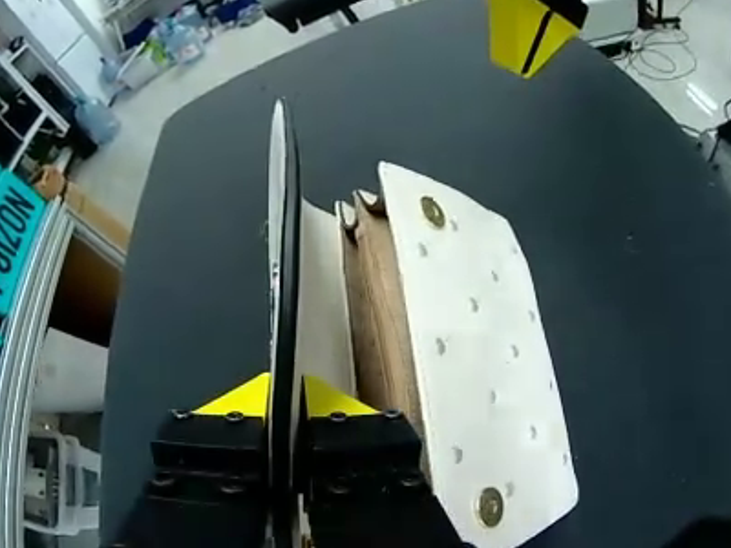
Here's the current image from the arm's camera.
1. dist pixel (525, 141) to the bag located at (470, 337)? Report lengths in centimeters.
Roughly 27.0 cm.
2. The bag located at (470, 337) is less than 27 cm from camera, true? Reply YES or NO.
YES.
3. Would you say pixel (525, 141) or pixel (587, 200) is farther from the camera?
Pixel (525, 141).
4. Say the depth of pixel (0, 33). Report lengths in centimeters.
Roughly 186.0 cm.
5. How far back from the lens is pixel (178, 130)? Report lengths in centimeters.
Roughly 60.2 cm.
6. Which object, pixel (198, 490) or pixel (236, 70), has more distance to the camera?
Pixel (236, 70).
